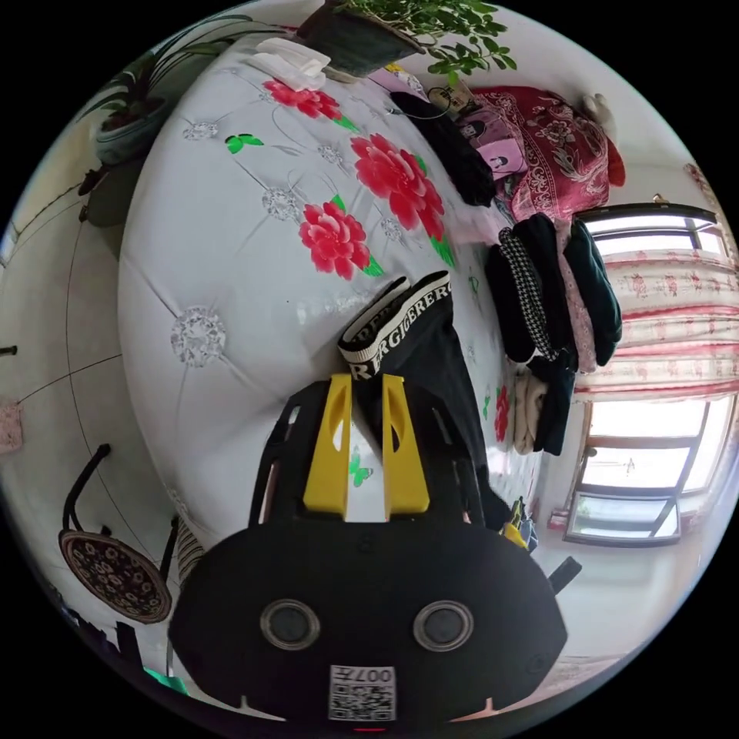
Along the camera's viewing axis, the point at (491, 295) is 55.3 cm out.
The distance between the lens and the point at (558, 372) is 54.8 cm.
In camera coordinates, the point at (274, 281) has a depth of 16.8 cm.
